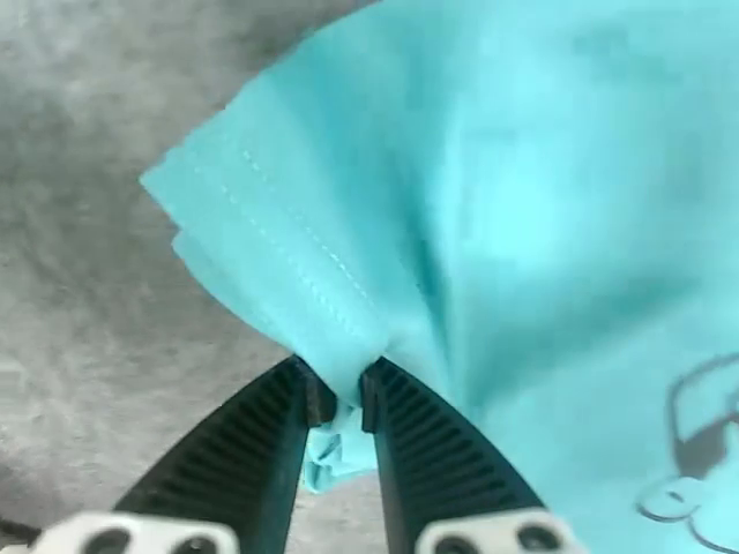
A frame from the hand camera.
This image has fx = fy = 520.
Operator: Roughly how much farther back than the teal shirt at [486, 173] is the point at [22, 447]? Tell me briefly.
Robot: 6.6 centimeters more distance.
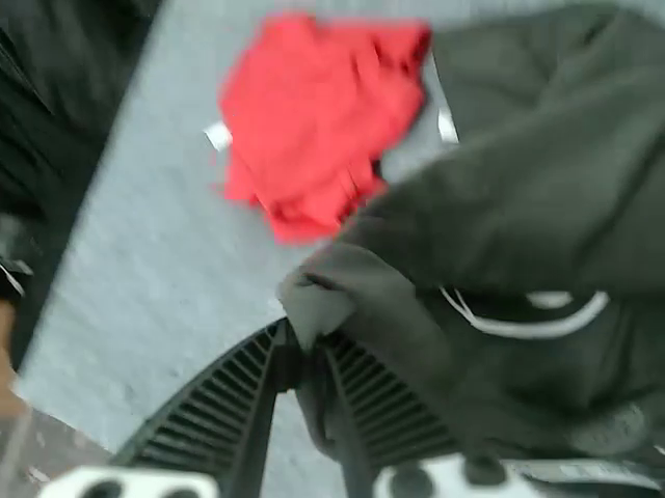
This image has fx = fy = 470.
Operator: Roughly how much farther back than the point at [188, 424] is the red shirt at [311, 125]? Tell me briefly.
Robot: 24.5 centimeters more distance.
